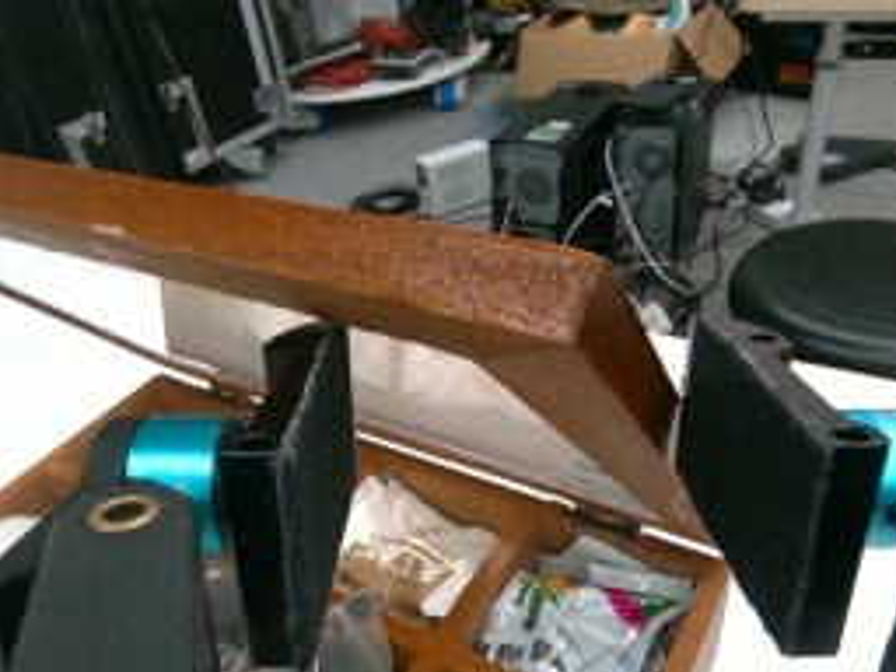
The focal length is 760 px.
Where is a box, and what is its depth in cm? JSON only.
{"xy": [579, 43], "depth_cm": 227.9}
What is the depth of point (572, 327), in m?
0.08
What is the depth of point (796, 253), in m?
0.89
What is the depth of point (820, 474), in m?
0.08
